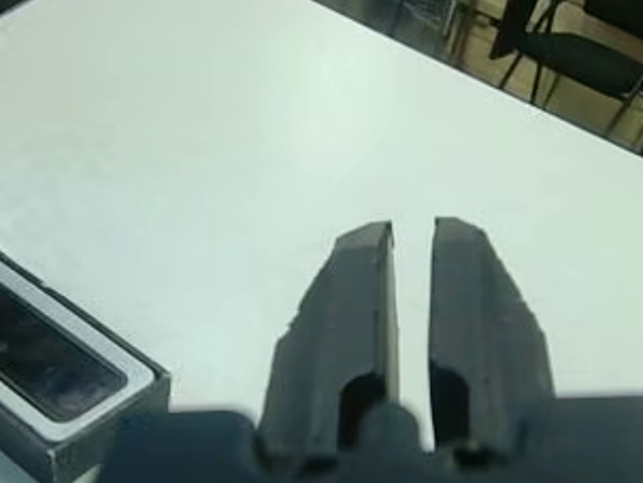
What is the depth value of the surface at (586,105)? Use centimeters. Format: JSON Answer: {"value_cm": 266.3}
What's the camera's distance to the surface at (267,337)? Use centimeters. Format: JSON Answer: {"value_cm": 30.0}
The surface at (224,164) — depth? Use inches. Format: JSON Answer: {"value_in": 16.6}
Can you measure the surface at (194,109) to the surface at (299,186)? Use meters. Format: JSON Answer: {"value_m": 0.114}
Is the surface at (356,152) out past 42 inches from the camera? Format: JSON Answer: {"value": false}
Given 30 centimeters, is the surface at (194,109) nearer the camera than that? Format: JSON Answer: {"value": false}
